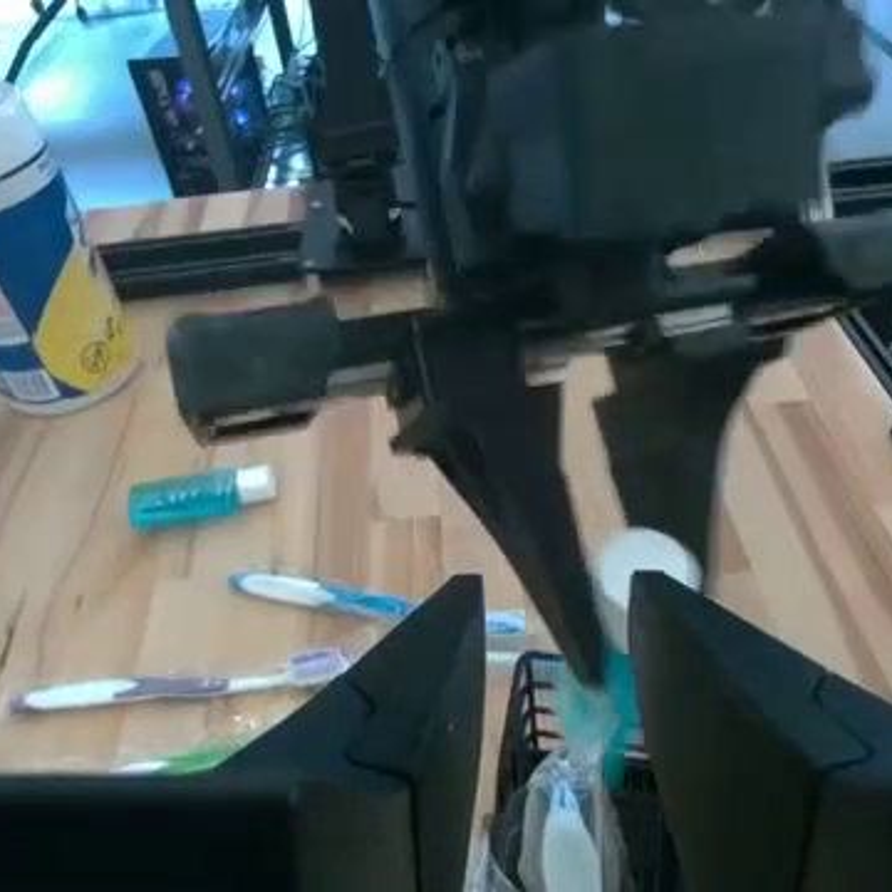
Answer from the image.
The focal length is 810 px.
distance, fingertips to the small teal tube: 444 mm
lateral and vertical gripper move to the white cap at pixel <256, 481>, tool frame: 162 mm left; 137 mm down
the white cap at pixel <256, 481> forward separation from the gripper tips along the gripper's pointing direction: 380 mm
